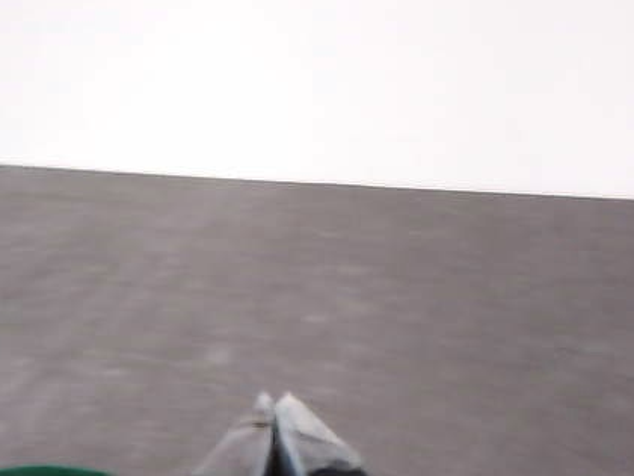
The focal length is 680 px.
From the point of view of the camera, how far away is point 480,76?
719 millimetres

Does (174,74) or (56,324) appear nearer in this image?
(56,324)

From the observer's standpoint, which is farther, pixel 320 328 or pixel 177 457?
pixel 320 328

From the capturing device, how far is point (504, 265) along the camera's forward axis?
2.032ft

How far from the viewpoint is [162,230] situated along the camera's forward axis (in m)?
0.684

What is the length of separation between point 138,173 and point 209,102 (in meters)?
0.131

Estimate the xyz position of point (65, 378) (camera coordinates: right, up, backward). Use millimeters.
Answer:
(-179, -100, -470)

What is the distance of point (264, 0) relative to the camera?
72.2cm

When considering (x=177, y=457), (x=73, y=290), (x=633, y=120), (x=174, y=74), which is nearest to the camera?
(x=177, y=457)

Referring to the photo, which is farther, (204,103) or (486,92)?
(204,103)

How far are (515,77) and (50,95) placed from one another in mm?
520

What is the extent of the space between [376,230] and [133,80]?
0.331 m

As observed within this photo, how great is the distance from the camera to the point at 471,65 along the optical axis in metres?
0.716

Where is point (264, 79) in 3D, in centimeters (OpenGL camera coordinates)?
(-5.7, 17.3, -75.5)

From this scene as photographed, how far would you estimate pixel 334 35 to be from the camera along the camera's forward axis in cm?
72.5

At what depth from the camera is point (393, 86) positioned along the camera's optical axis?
737 mm

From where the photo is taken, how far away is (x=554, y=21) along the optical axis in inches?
27.13

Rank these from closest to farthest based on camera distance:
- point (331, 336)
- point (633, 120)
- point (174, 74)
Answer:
point (331, 336) < point (633, 120) < point (174, 74)

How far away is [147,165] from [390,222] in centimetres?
31.3

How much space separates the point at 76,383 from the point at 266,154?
395 millimetres

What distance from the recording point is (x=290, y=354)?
0.498 m

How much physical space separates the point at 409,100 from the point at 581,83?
167mm

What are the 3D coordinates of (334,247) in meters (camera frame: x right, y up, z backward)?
(0.016, -0.009, -0.650)
